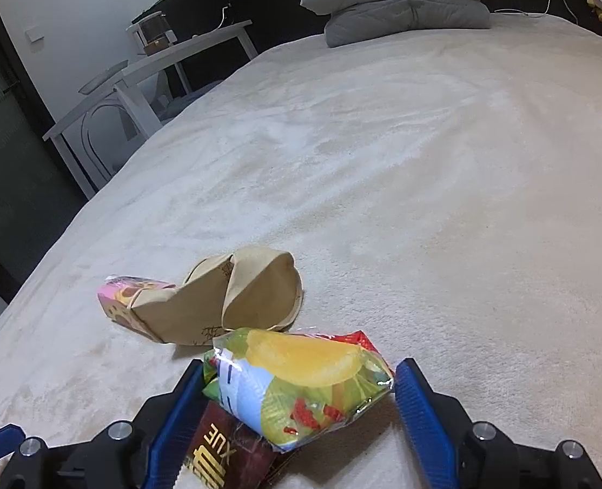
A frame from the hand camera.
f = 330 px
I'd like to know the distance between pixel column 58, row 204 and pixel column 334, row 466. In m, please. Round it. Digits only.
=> 1.55
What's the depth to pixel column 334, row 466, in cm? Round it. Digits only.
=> 12
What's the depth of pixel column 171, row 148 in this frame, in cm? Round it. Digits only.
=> 60
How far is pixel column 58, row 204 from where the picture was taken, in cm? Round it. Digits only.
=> 118
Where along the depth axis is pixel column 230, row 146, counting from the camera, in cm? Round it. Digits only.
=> 46
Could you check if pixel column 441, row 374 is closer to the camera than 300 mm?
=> yes
